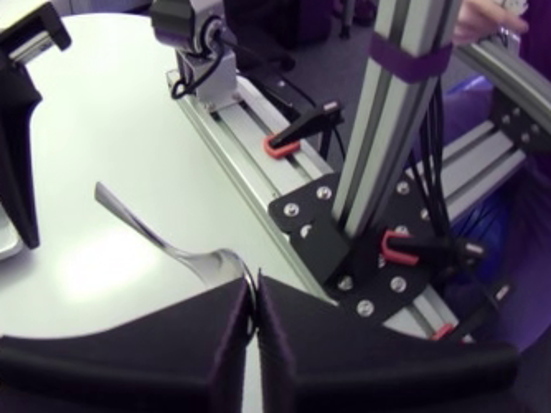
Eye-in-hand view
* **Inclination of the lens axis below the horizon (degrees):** 56
